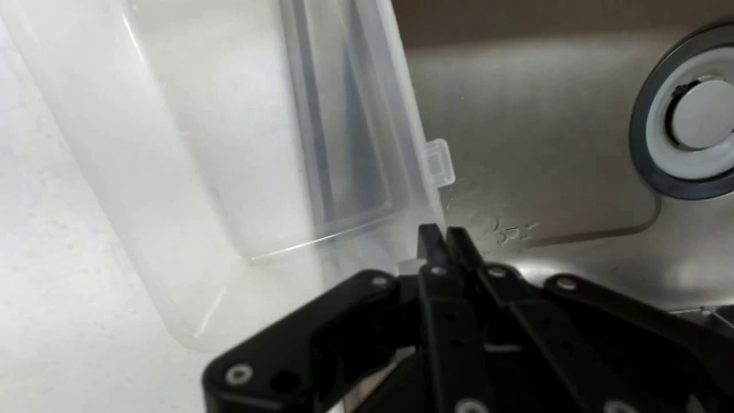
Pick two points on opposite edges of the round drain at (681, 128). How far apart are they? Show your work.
Actual size ≈ 17.1 cm
Edges: (681, 43), (681, 198)
Apparent size = 198 - 43 = 155 px
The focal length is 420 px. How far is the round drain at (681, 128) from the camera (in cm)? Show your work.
Depth = focal length · actual size / apparent size = 420 · 17.1 / 155 = 46.3 cm
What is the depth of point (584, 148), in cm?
44.6
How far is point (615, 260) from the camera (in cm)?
49.6
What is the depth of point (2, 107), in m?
0.225
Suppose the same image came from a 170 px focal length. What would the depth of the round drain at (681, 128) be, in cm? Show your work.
Depth = focal length · actual size / apparent size = 170 · 17.1 / 155 = 18.8 cm
